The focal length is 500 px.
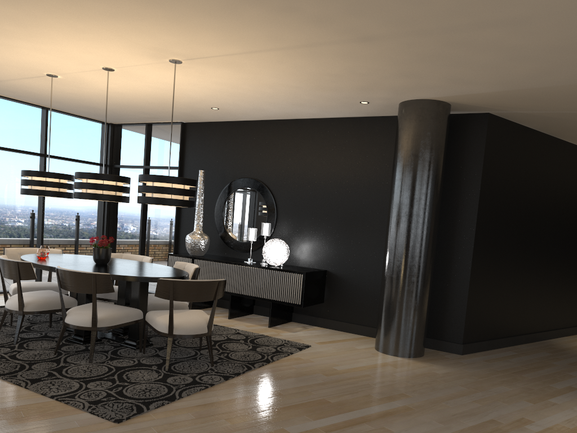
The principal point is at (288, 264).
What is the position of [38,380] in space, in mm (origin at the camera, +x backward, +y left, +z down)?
(-3760, 1893, 881)

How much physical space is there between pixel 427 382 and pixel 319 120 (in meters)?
3.65

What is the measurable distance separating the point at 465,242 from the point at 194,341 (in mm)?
3218

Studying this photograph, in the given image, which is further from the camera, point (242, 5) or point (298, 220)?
point (298, 220)

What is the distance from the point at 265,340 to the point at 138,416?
238 cm

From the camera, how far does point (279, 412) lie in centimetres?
357

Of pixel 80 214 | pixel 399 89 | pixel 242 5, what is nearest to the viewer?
pixel 242 5

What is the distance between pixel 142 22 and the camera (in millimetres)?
3678

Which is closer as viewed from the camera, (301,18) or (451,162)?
(301,18)

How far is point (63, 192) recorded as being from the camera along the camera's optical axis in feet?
17.8

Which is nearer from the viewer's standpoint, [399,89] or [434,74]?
[434,74]

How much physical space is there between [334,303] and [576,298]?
3.84m

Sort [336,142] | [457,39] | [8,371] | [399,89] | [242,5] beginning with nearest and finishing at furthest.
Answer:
[242,5], [457,39], [8,371], [399,89], [336,142]

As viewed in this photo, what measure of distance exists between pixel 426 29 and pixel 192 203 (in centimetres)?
242

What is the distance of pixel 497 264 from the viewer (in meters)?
5.97

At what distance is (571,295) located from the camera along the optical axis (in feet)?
24.1

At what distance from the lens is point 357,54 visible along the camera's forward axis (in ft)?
13.1

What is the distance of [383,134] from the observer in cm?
609

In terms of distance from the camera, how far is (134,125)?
8151mm

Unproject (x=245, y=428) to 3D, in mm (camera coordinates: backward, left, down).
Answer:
(-3251, 282, 1075)

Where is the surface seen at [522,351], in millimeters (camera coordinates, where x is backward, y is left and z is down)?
(-6151, -2895, 1079)

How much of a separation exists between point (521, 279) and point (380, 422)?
12.4 ft

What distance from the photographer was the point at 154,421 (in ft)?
10.7
